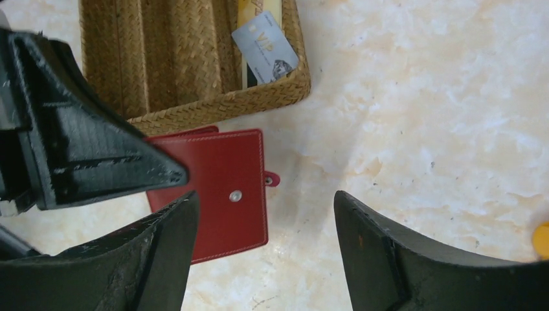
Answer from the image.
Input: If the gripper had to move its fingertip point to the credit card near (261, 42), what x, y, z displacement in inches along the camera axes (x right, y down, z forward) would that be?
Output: (-0.5, -6.3, 7.5)
